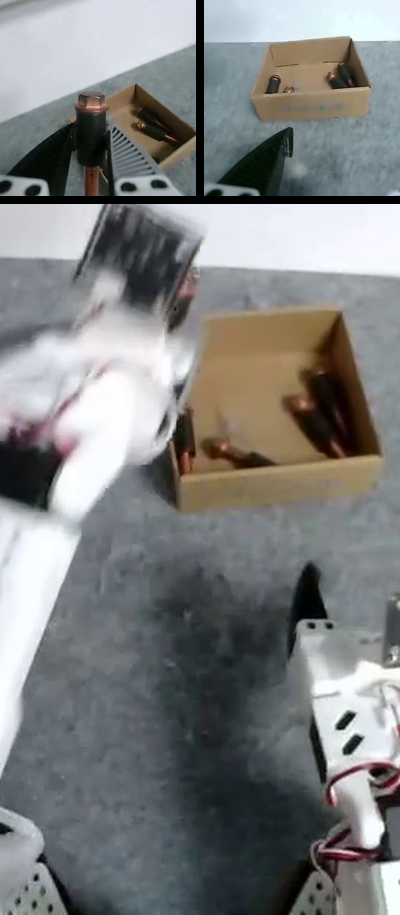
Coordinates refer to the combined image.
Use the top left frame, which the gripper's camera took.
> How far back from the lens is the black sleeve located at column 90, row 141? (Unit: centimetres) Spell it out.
twelve centimetres
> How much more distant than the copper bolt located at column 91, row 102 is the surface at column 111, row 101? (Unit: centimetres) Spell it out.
twenty-five centimetres
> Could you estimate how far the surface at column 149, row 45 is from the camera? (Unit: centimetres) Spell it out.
forty-five centimetres
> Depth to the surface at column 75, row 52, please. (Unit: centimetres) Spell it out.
thirty-eight centimetres
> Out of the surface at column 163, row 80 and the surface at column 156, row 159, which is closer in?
the surface at column 156, row 159
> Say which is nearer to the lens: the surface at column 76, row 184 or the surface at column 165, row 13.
the surface at column 76, row 184
